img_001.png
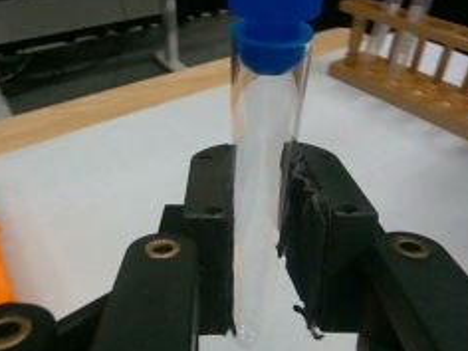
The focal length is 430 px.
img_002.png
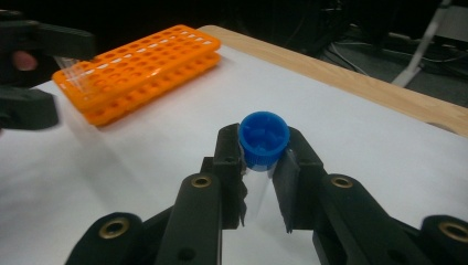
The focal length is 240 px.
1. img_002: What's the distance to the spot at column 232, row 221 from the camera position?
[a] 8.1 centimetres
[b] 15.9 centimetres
[a] 8.1 centimetres
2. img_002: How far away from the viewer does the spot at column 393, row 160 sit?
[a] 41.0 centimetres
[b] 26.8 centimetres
[b] 26.8 centimetres
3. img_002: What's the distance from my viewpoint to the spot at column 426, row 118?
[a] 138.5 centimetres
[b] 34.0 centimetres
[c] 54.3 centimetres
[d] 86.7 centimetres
[b] 34.0 centimetres
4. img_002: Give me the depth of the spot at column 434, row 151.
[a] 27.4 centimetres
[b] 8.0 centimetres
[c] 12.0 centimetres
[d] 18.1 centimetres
[a] 27.4 centimetres
